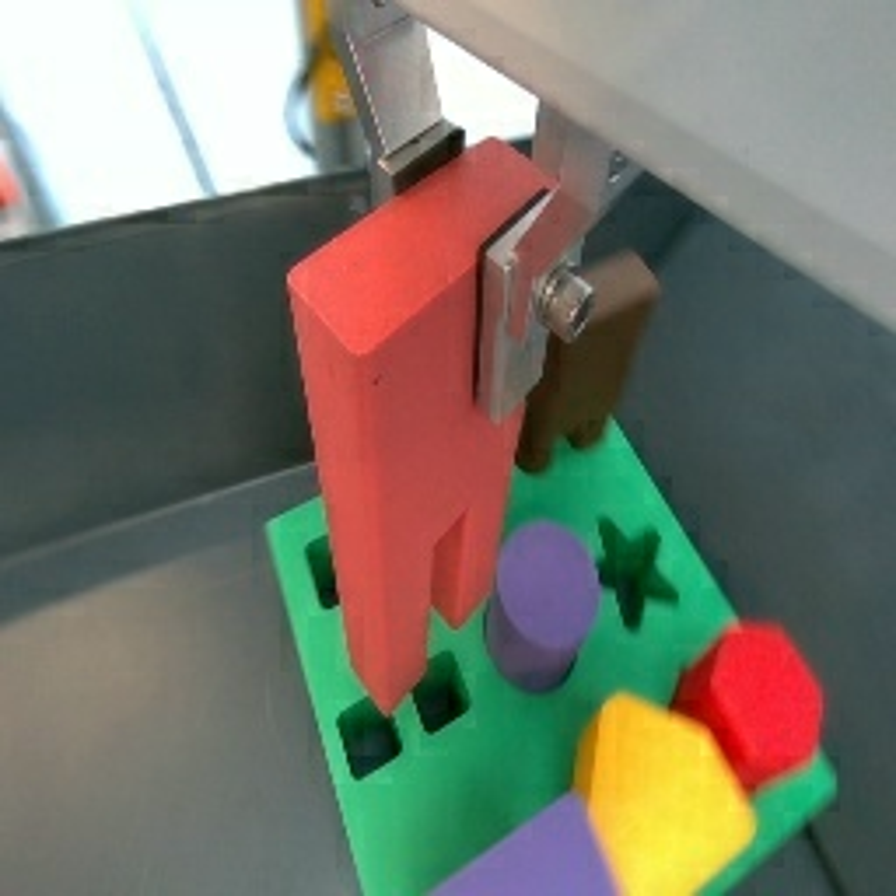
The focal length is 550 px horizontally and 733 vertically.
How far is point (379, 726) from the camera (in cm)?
31.0
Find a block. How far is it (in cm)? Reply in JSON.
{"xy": [764, 705], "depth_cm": 23.9}
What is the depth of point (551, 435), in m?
0.325
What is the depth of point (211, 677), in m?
0.329
